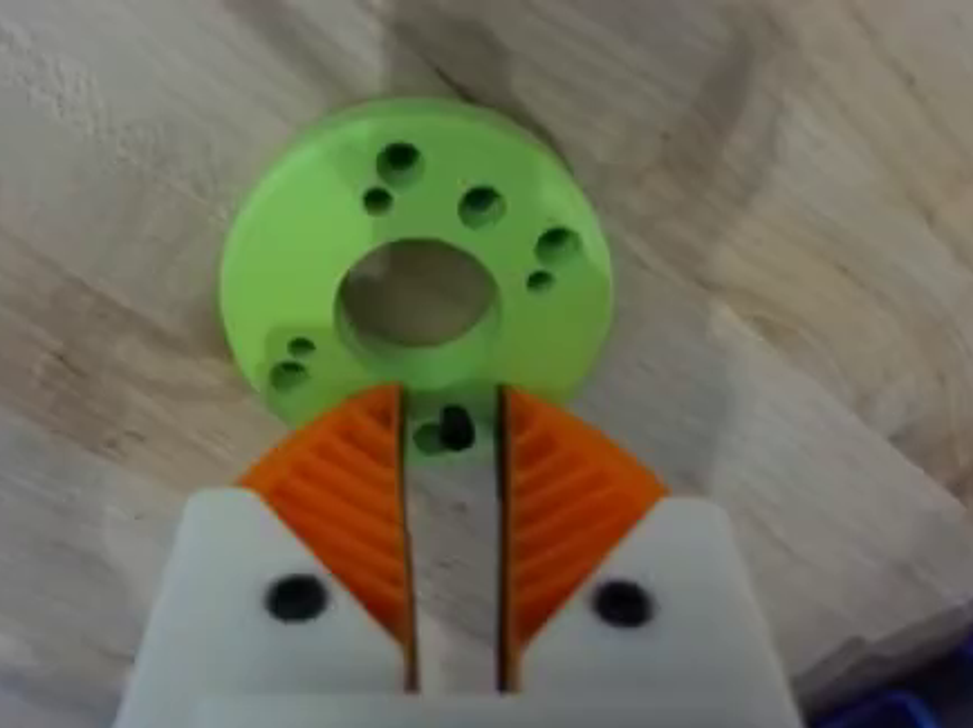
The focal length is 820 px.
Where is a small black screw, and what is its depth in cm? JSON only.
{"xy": [297, 596], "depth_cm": 14.3}
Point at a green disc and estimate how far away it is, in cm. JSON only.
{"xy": [411, 169], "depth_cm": 17.2}
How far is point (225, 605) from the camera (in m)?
0.140
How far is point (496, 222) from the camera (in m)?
0.174
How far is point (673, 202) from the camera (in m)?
0.196
